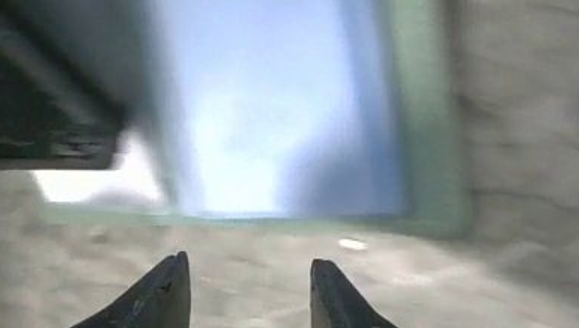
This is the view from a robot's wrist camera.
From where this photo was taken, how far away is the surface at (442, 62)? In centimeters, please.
14.7 centimeters
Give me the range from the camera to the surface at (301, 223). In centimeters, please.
18.0 centimeters
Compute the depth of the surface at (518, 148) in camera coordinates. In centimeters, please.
14.4 centimeters
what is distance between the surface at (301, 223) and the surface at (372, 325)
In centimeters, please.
8.2 centimeters
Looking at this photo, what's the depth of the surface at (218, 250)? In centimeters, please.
19.9 centimeters
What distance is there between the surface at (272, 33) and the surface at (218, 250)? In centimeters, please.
7.0 centimeters
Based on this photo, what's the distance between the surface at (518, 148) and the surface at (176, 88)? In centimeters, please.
9.3 centimeters
